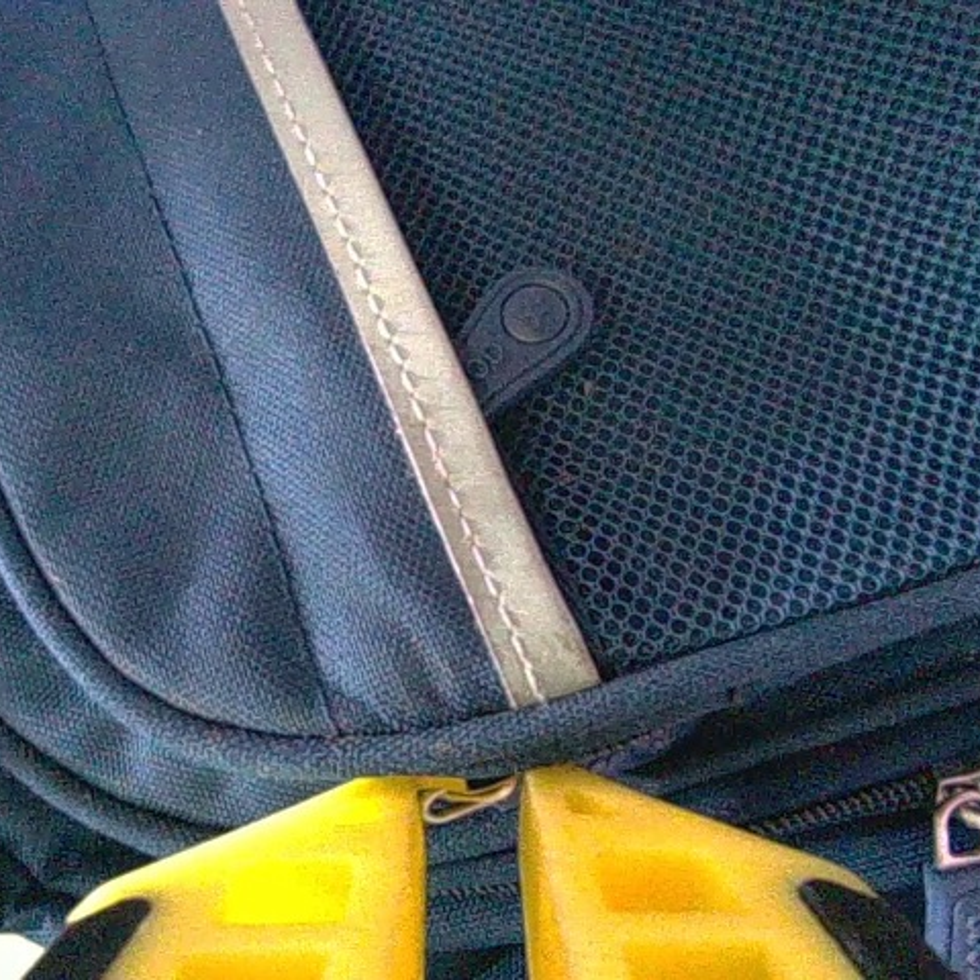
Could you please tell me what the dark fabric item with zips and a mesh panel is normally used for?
Carrying and storing belongings
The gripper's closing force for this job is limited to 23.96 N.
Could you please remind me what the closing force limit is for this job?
The closing force limit is 23.96 N.
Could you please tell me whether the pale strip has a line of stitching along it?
Yes, a line of stitching runs along the pale strip.
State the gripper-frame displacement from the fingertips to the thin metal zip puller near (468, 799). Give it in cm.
left by 0.0 centimetres, up by 0.2 centimetres and back by 0.1 centimetres
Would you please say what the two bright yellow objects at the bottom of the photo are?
They are the fingers of the gripper.
